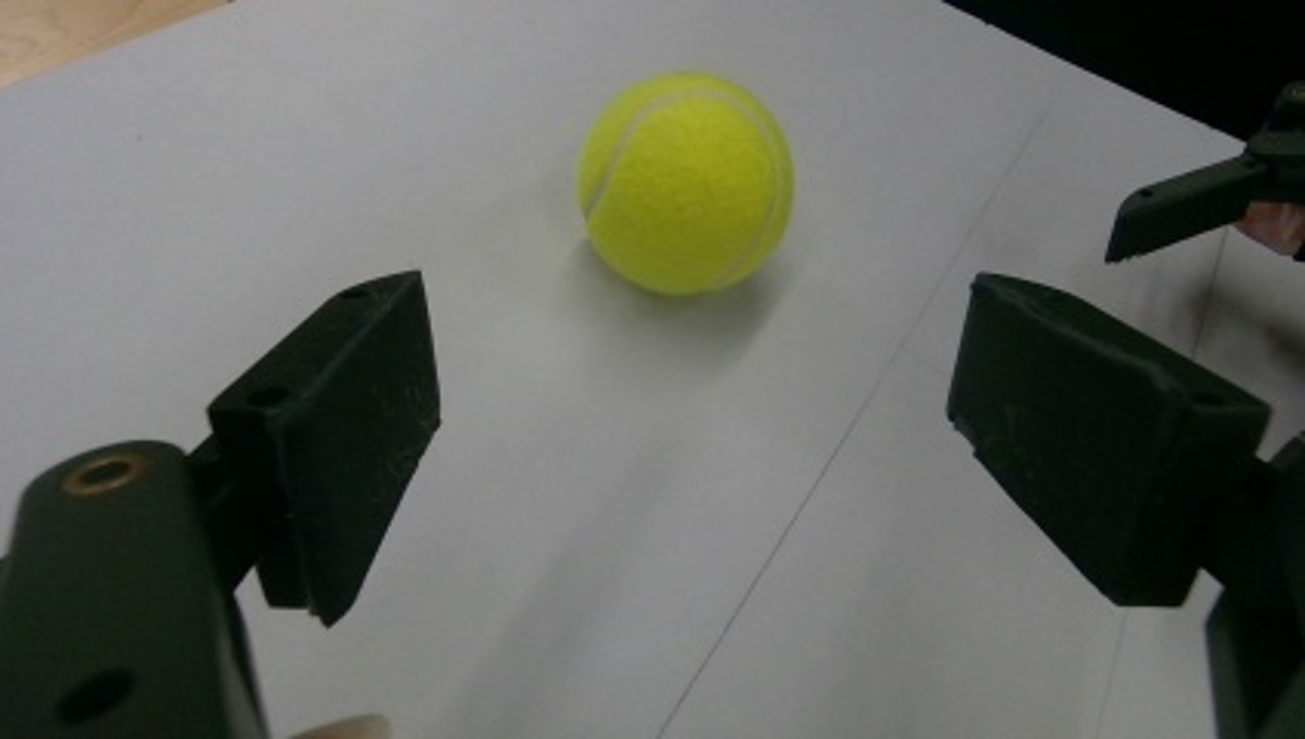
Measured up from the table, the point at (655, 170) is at 0.05 metres.
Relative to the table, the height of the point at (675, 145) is 0.06 metres.
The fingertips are 0.09 metres off the table.
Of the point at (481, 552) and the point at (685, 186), the point at (685, 186) is higher.
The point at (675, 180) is 0.05 metres above the table.
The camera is 0.17 metres above the table.
